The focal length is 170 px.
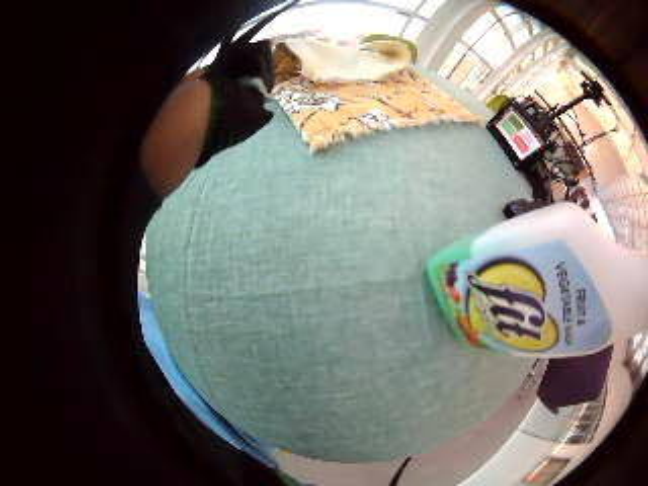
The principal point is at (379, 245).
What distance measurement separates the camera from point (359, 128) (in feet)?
0.483

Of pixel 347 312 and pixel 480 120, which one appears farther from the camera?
pixel 480 120

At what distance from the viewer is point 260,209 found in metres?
0.107

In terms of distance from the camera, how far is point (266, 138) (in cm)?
12.6

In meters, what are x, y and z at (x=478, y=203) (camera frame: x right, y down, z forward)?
(0.117, -0.049, 0.170)

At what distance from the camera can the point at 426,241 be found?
13.6cm

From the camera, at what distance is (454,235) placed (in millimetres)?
146

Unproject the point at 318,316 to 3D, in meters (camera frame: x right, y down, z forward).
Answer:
(-0.040, 0.048, 0.099)

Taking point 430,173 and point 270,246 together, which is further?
point 430,173

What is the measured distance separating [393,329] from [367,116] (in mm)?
218

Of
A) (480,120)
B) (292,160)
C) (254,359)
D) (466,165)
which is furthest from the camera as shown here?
(480,120)

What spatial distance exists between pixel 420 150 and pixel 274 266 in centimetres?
18.4

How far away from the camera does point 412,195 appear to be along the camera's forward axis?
14.5 centimetres

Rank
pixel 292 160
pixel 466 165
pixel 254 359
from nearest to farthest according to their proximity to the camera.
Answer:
pixel 254 359 → pixel 292 160 → pixel 466 165

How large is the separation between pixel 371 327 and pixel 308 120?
0.678ft

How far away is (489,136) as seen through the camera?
249mm

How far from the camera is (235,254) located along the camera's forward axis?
3.68 inches

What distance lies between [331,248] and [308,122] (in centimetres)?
14.1

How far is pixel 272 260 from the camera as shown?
10.1 centimetres

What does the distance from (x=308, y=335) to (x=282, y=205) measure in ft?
0.319

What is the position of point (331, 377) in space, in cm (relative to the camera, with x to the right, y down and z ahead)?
(-3.4, 9.2, 8.7)

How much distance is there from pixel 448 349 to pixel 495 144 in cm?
36.9

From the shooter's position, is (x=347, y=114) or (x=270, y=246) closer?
(x=270, y=246)
